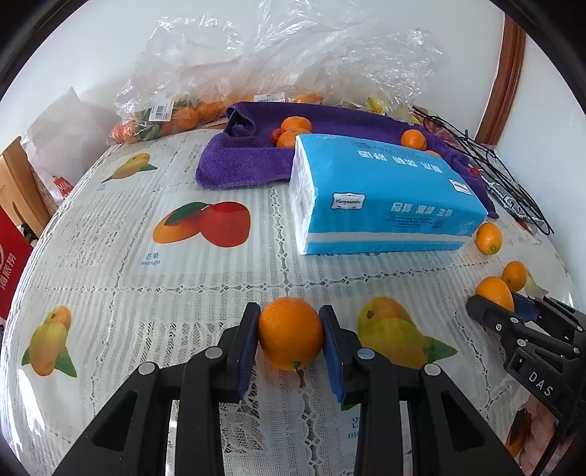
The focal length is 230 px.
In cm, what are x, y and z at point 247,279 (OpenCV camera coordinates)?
(-2.7, 1.6, 14.2)

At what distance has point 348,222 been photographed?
0.434 feet

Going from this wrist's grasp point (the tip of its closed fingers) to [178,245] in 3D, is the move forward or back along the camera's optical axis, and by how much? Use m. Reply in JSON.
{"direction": "forward", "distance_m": 0.024}

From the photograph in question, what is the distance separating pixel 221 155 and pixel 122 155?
229 millimetres

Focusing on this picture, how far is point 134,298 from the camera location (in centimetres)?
12.3

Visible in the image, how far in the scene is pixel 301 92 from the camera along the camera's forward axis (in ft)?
1.027

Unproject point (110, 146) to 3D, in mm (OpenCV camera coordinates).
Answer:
(-343, -206, 290)

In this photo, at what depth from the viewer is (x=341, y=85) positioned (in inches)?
11.98

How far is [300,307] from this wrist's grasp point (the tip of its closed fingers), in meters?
0.031

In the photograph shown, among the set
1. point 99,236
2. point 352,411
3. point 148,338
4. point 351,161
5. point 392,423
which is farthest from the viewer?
point 99,236

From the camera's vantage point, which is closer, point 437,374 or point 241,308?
point 437,374

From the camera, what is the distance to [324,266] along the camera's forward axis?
6.01 inches

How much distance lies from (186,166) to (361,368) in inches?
9.98

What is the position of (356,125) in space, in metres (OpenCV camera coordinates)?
(0.116, -0.225, 0.337)

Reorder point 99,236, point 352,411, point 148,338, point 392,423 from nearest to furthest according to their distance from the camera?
point 392,423
point 352,411
point 148,338
point 99,236

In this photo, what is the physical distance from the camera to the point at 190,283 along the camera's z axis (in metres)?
0.136

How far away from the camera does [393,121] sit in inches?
12.89

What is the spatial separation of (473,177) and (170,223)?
362mm

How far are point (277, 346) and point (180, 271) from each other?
89mm

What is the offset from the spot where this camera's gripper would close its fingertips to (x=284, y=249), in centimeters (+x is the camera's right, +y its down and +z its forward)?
(-0.4, -3.8, 2.9)

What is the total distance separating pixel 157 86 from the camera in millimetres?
216

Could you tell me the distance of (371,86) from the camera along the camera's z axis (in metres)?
0.285

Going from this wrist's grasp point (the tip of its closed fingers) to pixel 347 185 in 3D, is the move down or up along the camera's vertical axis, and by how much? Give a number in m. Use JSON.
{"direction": "up", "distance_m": 0.073}

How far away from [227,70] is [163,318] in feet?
1.098

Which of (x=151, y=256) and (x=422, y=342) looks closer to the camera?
(x=422, y=342)

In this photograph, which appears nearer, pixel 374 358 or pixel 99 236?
pixel 374 358

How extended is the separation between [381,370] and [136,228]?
0.659 ft
